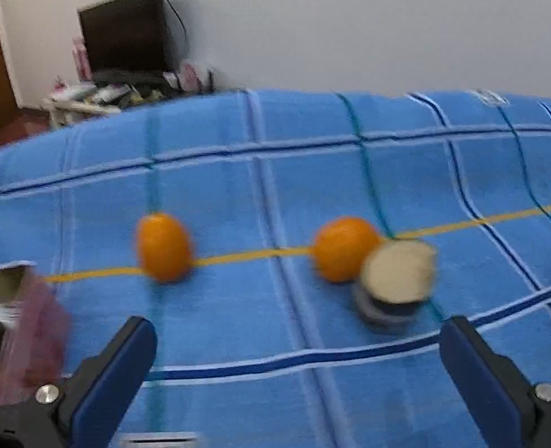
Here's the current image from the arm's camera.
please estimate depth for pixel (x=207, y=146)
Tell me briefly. The range from the camera to pixel (x=207, y=146) is 0.249 meters.
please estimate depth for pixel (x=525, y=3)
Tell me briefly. The range from the camera to pixel (x=525, y=3) is 0.702 meters.
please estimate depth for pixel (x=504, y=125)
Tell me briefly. The range from the camera to pixel (x=504, y=125) is 0.254 meters.
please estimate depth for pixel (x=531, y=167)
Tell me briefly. The range from the camera to pixel (x=531, y=167) is 0.250 meters.
